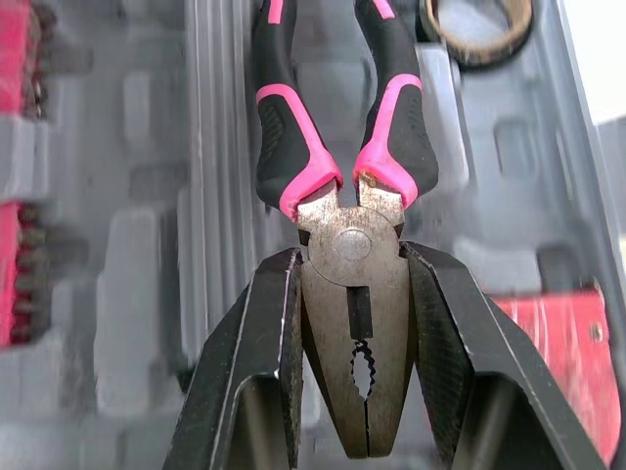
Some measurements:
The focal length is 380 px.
1. Estimate the true distance between the point at (302, 227) and the point at (165, 86).
(A) 8.6 centimetres (B) 12.4 centimetres
(A) 8.6 centimetres
2. Estimate how far the point at (596, 348) lies from the point at (102, 267) in the physical scene.
(A) 7.7 centimetres (B) 32.3 centimetres (C) 15.8 centimetres (D) 3.8 centimetres
(C) 15.8 centimetres
3. what depth is the point at (217, 241) at
(A) 11.6 centimetres (B) 6.5 centimetres
(A) 11.6 centimetres
4. Need the camera-distance difference: the point at (613, 246) minus the point at (350, 323).
(A) 5.5 centimetres (B) 3.8 centimetres (C) 2.6 centimetres (D) 8.1 centimetres
(B) 3.8 centimetres
5. Can you tell how far the point at (596, 348) is from the camera?
(A) 20.9 centimetres (B) 11.3 centimetres (C) 6.1 centimetres (D) 3.3 centimetres
(B) 11.3 centimetres
6. Does the point at (102, 267) or the point at (302, 227) sit farther from the camera?
(A) the point at (302, 227) (B) the point at (102, 267)
(B) the point at (102, 267)
7. What's the depth of the point at (165, 86) in this frame?
(A) 27.7 centimetres (B) 13.6 centimetres
(B) 13.6 centimetres
